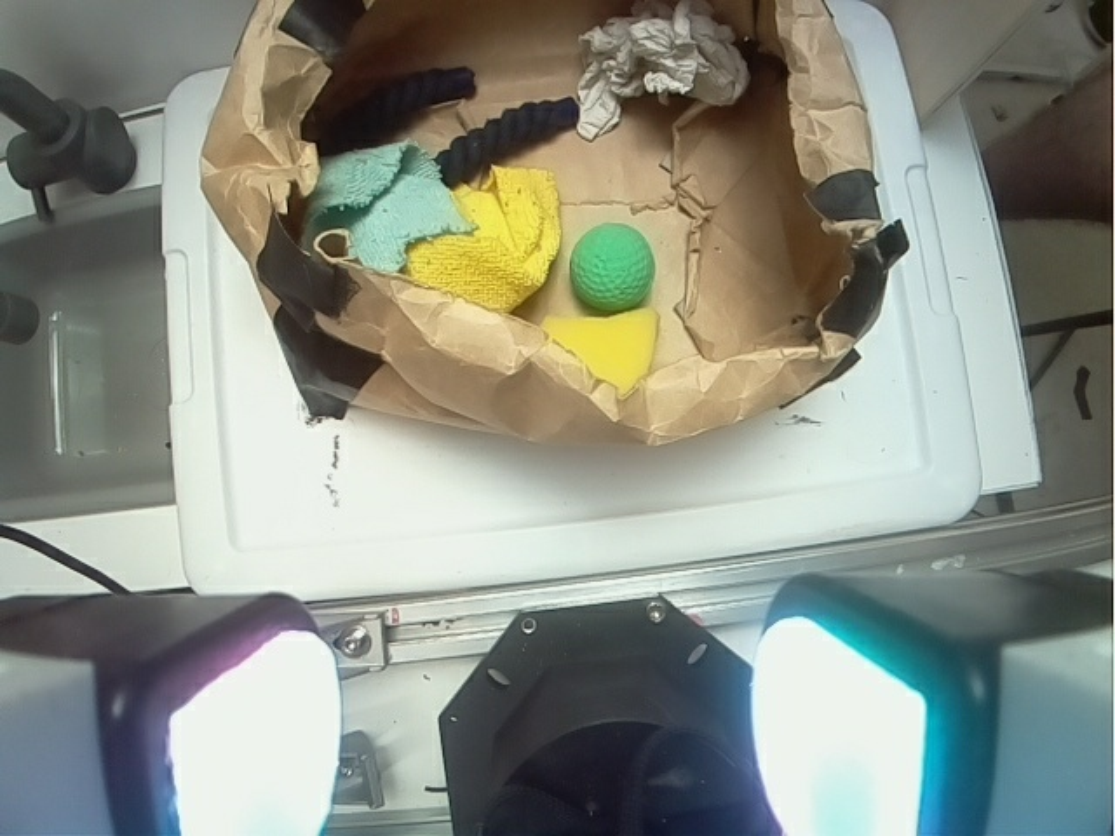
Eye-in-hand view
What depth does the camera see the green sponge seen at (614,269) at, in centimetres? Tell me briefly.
In this image, the depth of the green sponge seen at (614,269) is roughly 26cm.
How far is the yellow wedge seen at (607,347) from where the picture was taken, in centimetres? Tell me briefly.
The range from the camera to the yellow wedge seen at (607,347) is 26cm.
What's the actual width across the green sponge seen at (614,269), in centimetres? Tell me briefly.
To fit around the green sponge seen at (614,269), the fingers should spread 4cm.
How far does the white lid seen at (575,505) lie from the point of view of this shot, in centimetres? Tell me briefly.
The white lid seen at (575,505) lies at roughly 28cm from the camera.
